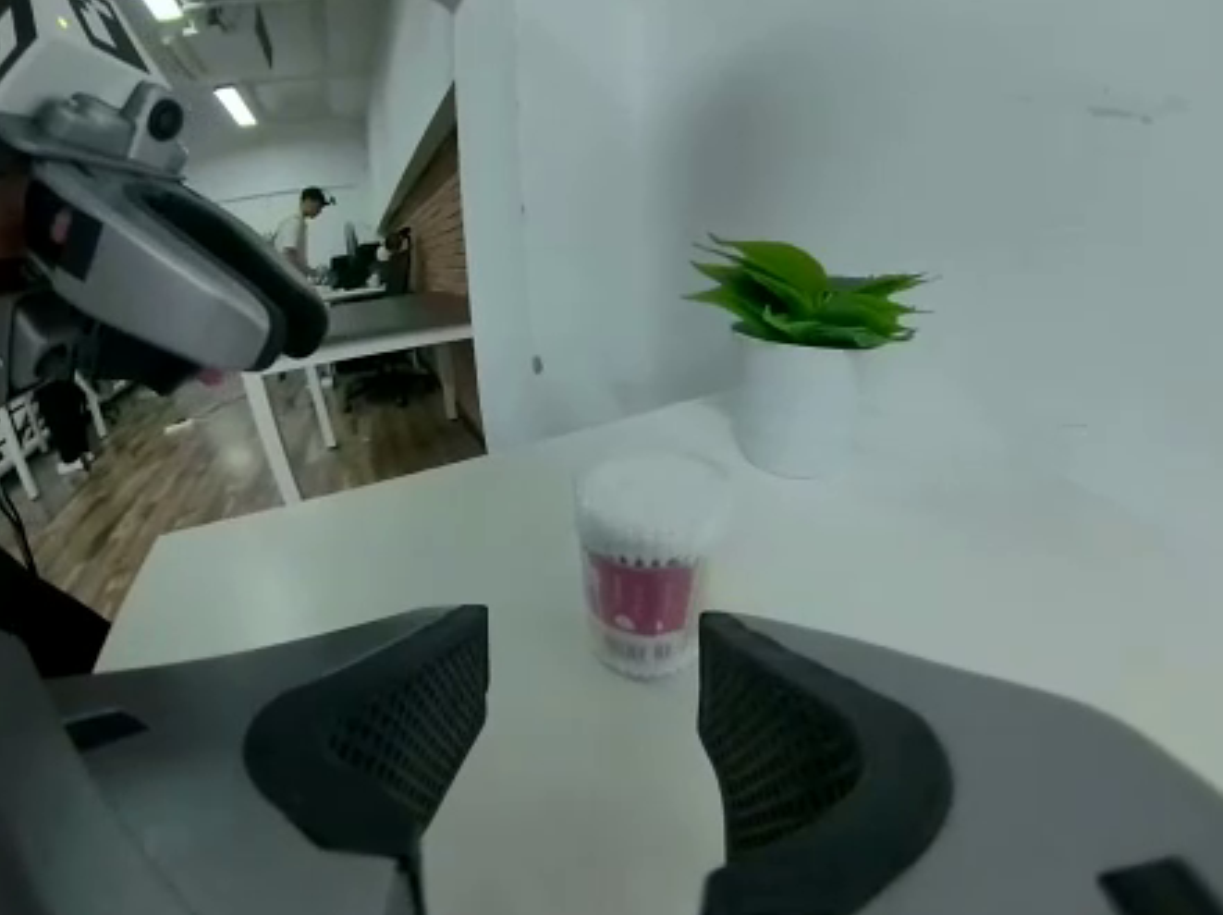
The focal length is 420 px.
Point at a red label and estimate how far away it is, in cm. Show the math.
Location: (628, 600)
Edges: (590, 592), (689, 604)
Apparent span = sqrt((689 - 590)^2 + (604 - 592)^2) = 100 px
Physical span ≈ 3.4 cm
Depth = focal length * physical span / apparent span = 420 * 3.4 / 100 = 14.3 cm
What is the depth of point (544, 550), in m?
0.231
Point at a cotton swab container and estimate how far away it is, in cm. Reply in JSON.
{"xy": [658, 550], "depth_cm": 12.3}
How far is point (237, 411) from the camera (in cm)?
295.6
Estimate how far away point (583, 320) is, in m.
0.639
